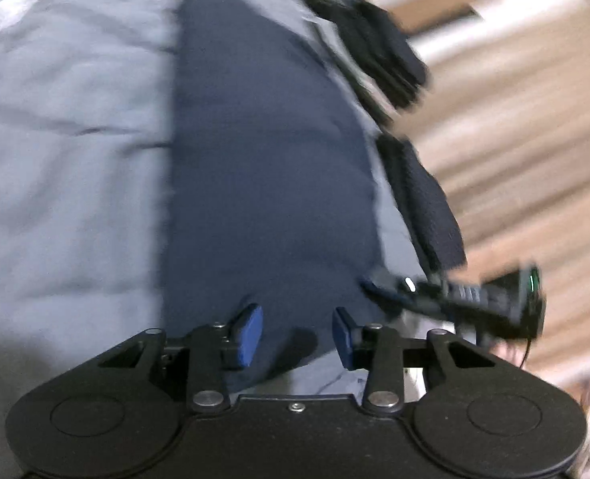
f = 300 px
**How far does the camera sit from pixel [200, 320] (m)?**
Approximately 0.131 m.

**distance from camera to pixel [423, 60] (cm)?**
Depth: 155.3 cm.

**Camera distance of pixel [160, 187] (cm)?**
Its depth is about 13.9 cm.

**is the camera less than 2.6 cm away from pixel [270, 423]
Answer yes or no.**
no

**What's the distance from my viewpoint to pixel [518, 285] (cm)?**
Looks like 25.6 cm.

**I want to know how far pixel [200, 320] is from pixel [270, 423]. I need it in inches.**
roughly 3.4 in

